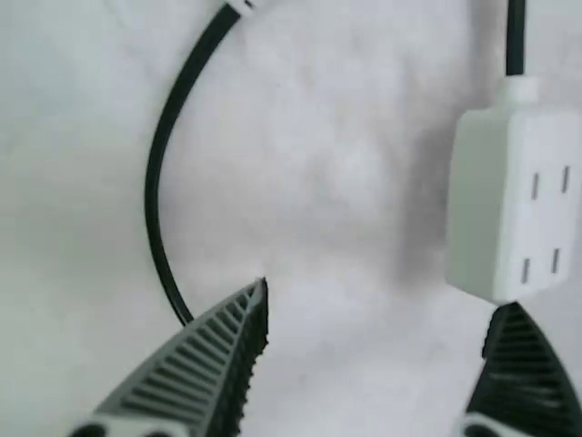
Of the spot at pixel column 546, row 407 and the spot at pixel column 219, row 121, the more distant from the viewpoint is the spot at pixel column 219, row 121.
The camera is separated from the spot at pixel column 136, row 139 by 12.3 centimeters.
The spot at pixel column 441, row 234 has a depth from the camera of 13.8 centimeters.
